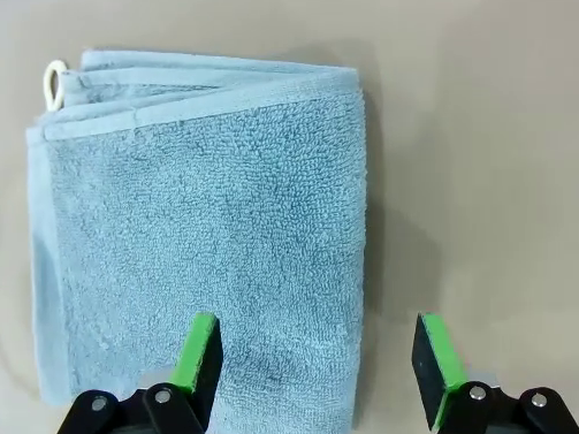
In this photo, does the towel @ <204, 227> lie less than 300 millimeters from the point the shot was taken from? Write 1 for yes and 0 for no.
1

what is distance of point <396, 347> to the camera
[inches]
6.6 inches

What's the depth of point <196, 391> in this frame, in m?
0.099 meters

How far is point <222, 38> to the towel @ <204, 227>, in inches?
3.1 inches

